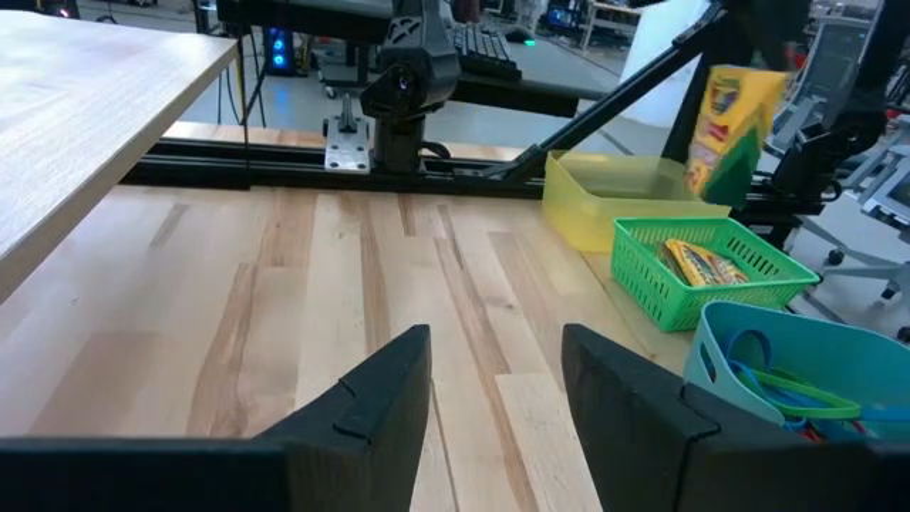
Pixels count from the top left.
* **the green basket at [671, 300] distance (gripper tips):** 0.309 metres
